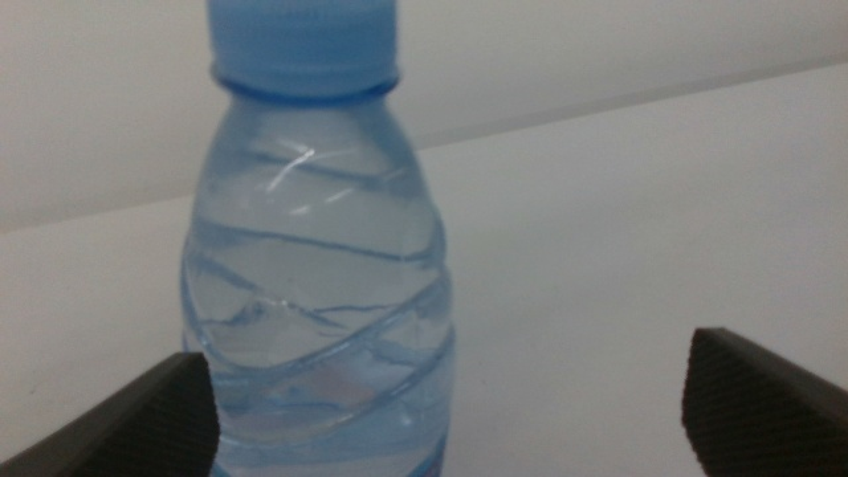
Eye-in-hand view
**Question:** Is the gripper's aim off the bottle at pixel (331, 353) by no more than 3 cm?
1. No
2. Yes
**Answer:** 1. No

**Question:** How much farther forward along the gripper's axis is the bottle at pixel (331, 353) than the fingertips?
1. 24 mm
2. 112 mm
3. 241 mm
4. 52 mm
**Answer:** 2. 112 mm

